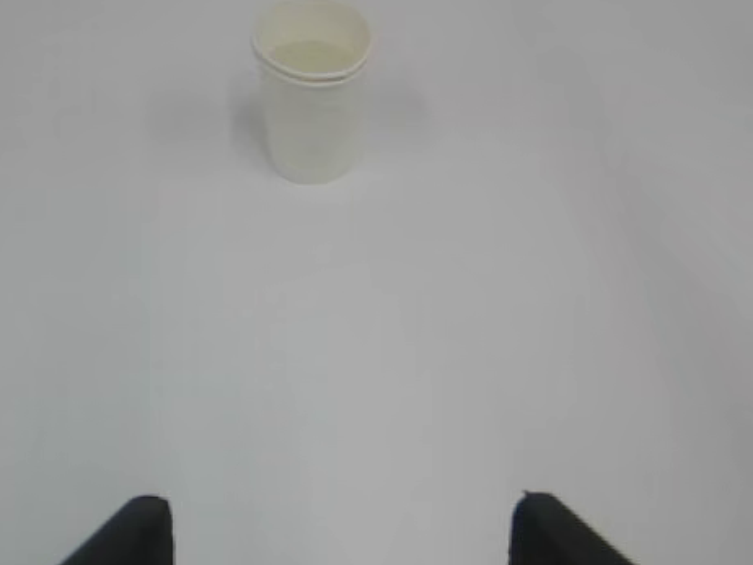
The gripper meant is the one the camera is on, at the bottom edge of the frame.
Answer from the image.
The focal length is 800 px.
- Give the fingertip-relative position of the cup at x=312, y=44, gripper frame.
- left by 0.01 meters / up by 0.07 meters / forward by 0.42 meters
